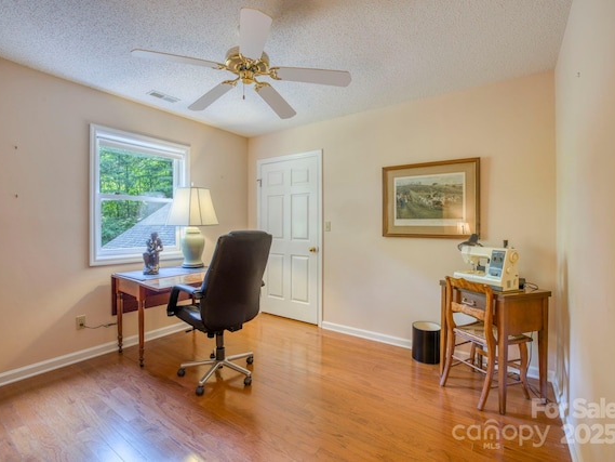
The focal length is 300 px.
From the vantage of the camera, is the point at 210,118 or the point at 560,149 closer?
the point at 560,149

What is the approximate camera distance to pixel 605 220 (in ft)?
3.77

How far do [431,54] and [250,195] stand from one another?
8.78ft

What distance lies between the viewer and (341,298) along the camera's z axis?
3321 millimetres

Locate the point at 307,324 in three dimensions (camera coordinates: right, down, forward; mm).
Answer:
(-5, 1093, 3559)

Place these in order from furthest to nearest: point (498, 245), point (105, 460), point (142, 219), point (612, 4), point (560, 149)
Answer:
point (142, 219) > point (498, 245) > point (560, 149) > point (105, 460) > point (612, 4)

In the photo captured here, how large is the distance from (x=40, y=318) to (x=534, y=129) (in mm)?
4069

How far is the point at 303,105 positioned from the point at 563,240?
2.34m

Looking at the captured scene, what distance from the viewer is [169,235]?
3307 millimetres

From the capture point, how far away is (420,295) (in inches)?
112

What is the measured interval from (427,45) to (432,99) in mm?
866

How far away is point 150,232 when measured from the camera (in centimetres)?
313

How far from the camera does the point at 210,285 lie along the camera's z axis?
1992 mm

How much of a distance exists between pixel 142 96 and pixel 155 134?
382 mm

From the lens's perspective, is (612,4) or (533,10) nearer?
(612,4)

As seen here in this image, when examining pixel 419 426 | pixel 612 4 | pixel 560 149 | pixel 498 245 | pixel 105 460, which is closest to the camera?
pixel 612 4

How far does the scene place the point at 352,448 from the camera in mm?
1595

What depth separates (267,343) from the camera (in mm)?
2968

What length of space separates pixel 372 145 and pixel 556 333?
2162 mm

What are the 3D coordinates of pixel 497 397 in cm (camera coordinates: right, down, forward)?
(128, 112, 209)

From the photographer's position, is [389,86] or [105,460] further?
[389,86]

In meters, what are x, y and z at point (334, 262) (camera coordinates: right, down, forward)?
(0.29, 0.35, 3.36)

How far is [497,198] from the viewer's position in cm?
250
